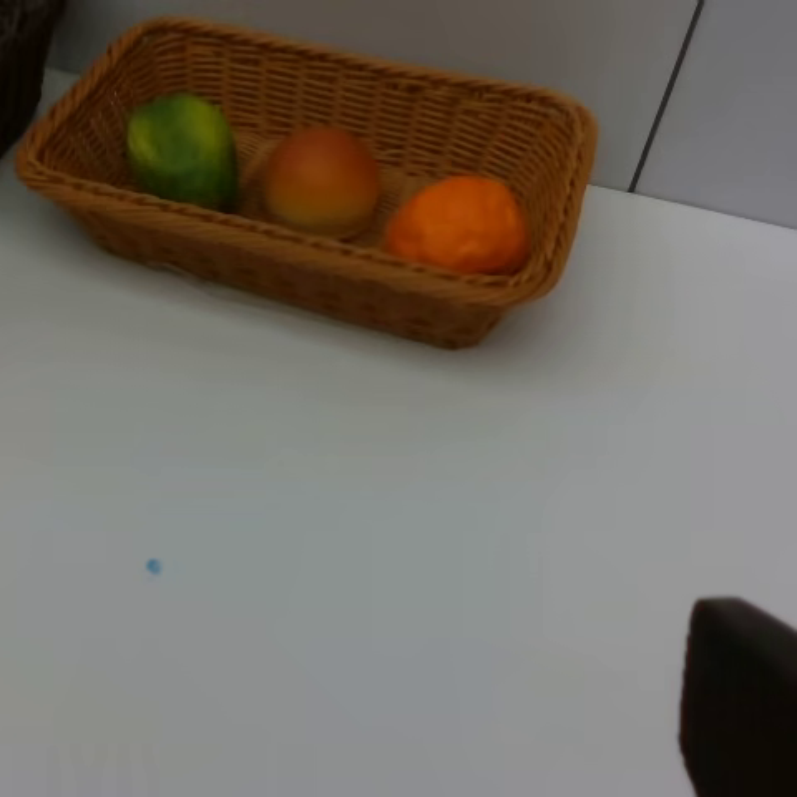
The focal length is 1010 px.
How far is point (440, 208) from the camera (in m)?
0.509
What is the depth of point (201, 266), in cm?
54.4
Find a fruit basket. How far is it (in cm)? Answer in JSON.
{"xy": [434, 125], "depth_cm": 59.1}
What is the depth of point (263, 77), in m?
0.606
